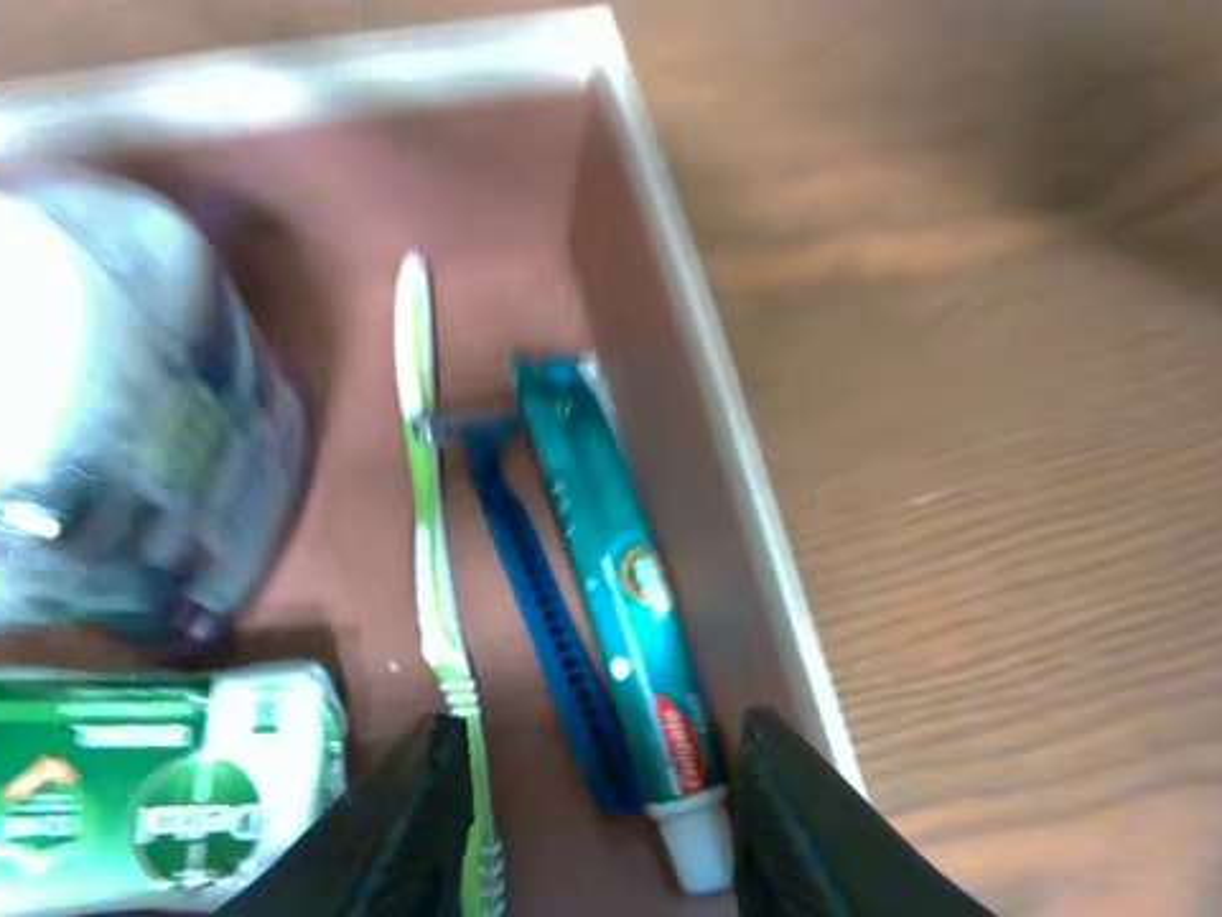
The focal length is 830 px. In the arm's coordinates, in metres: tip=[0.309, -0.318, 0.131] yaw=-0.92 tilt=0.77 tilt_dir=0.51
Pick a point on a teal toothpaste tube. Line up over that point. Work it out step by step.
Teal toothpaste tube: pixel (627, 612)
Where the gripper would land: (511, 736)
Error right in the image ≈ 0.027 m
Error up in the image ≈ 0.031 m
Image right, in the arm's axes = (cos(yaw), sin(yaw)) = (cos(-0.92), sin(-0.92)) = (0.606, -0.796)
Image up, in the arm's axes = (-sin(yaw), cos(yaw)) = (0.796, 0.606)
Move = error right × image right + error up × image up = 0.027 × (0.606, -0.796) + 0.031 × (0.796, 0.606) = (0.041, -0.003) m
Target = tip + move = (0.309, -0.318) + (0.041, -0.003) = (0.350, -0.321) m
Distance to move = √(0.041² + (-0.003)²) = 0.041 m
Lined up already (within 0.02 m)? 0.041 ≥ 0.02, so no
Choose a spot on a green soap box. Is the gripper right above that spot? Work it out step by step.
Green soap box: pixel (120, 790)
Where the gripper would land: (511, 736)
Error right in the image ≈ -0.085 m
Error up in the image ≈ -0.012 m
Image right, in the arm's axes = (cos(yaw), sin(yaw)) = (cos(-0.92), sin(-0.92)) = (0.606, -0.796)
Image up, in the arm's axes = (-sin(yaw), cos(yaw)) = (0.796, 0.606)
Move = error right × image right + error up × image up = -0.085 × (0.606, -0.796) + (-0.012) × (0.796, 0.606) = (-0.061, 0.060) m
Target = tip + move = (0.309, -0.318) + (-0.061, 0.060) = (0.248, -0.258) m
Distance to move = √((-0.061)² + 0.060²) = 0.086 m
Lined up (within 0.02 m)? 0.086 ≥ 0.02, so no
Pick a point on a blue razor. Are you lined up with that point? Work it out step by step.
Blue razor: pixel (528, 599)
Where the gripper would land: (511, 736)
Error right in the image ≈ 0.004 m
Error up in the image ≈ 0.036 m
Image right, in the arm's axes = (cos(yaw), sin(yaw)) = (cos(-0.92), sin(-0.92)) = (0.606, -0.796)
Image up, in the arm's axes = (-sin(yaw), cos(yaw)) = (0.796, 0.606)
Move = error right × image right + error up × image up = 0.004 × (0.606, -0.796) + 0.036 × (0.796, 0.606) = (0.031, 0.019) m
Target = tip + move = (0.309, -0.318) + (0.031, 0.019) = (0.340, -0.299) m
Distance to move = √(0.031² + 0.019²) = 0.036 m
Lined up (within 0.02 m)? 0.036 ≥ 0.02, so no
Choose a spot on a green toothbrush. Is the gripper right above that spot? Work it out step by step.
Green toothbrush: pixel (428, 513)
Where the gripper would land: (511, 736)
Error right in the image ≈ -0.025 m
Error up in the image ≈ 0.059 m
Image right, in the arm's axes = (cos(yaw), sin(yaw)) = (cos(-0.92), sin(-0.92)) = (0.606, -0.796)
Image up, in the arm's axes = (-sin(yaw), cos(yaw)) = (0.796, 0.606)
Move = error right × image right + error up × image up = -0.025 × (0.606, -0.796) + 0.059 × (0.796, 0.606) = (0.032, 0.056) m
Target = tip + move = (0.309, -0.318) + (0.032, 0.056) = (0.341, -0.262) m
Distance to move = √(0.032² + 0.056²) = 0.064 m
Lined up (within 0.02 m)? 0.064 ≥ 0.02, so no
